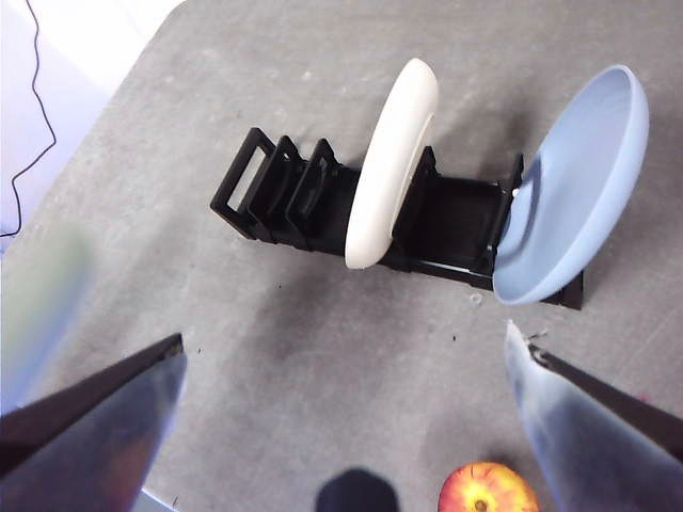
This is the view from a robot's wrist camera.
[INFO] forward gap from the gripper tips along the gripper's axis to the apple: 143 mm
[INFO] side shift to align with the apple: right 98 mm
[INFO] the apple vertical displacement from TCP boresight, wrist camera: down 207 mm
